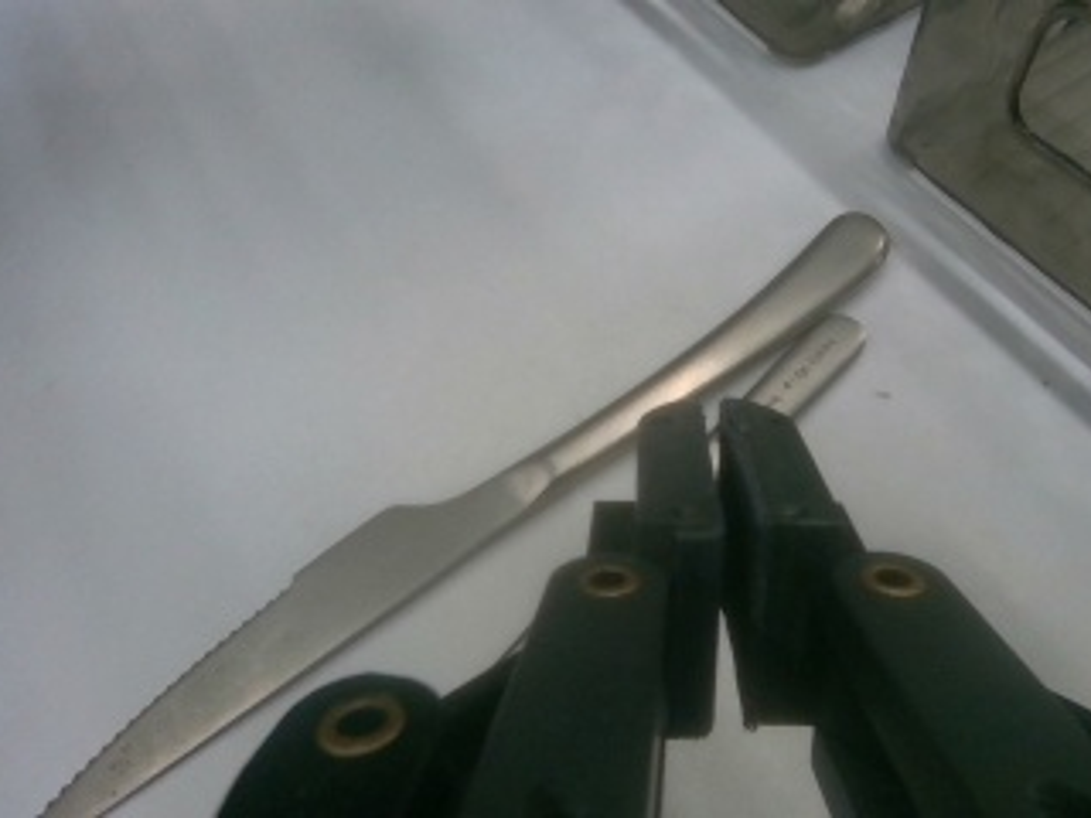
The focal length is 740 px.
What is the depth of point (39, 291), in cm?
20.4
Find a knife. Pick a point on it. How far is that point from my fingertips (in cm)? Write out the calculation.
Where the fingertips would meet: pixel (702, 453), depth ≈ 11.2 cm
Knife: pixel (417, 540), depth ≈ 16.1 cm
Forward = object depth − fingertip depth = 16.1 − 11.2 = 4.9 cm
Right of the fingertips ≈ -5.8 cm
Down from the fingertips ≈ 2.2 cm
Distance = √(forward² + right² + down²) = √(4.9² + (-5.8)² + 2.2²) = 7.9 cm
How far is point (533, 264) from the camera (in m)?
0.20
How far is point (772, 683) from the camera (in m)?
0.07
